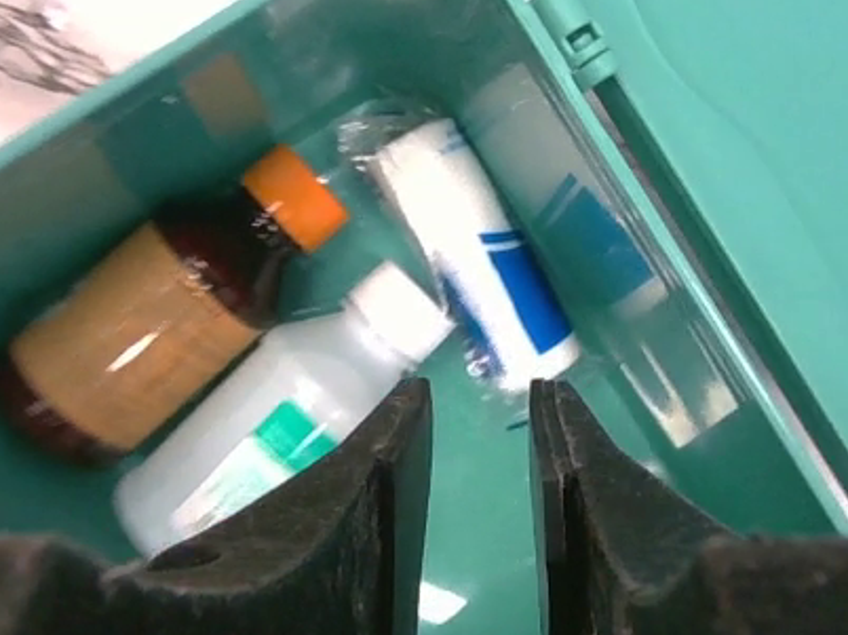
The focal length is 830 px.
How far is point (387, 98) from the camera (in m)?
0.25
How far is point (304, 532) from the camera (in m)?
0.08
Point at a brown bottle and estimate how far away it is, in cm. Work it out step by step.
Location: (89, 380)
Endpoints: (27, 435), (315, 177)
Size in the image = √((315 - 27)² + (435 - 177)²) = 387 px
Actual size ≈ 9.9 cm
Depth = focal length × actual size / size in the image = 830 × 9.9 / 387 = 21.2 cm
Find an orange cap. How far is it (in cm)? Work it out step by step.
Location: (283, 182)
Endpoints: (261, 160), (330, 236)
Size in the image = √((330 - 261)² + (236 - 160)²) = 103 px
Actual size ≈ 2.8 cm
Depth = focal length × actual size / size in the image = 830 × 2.8 / 103 = 22.6 cm
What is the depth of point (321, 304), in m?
0.26
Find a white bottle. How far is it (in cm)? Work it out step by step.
Location: (315, 376)
Endpoints: (141, 550), (411, 280)
Size in the image = √((411 - 141)² + (550 - 280)²) = 382 px
Actual size ≈ 10.0 cm
Depth = focal length × actual size / size in the image = 830 × 10.0 / 382 = 21.7 cm
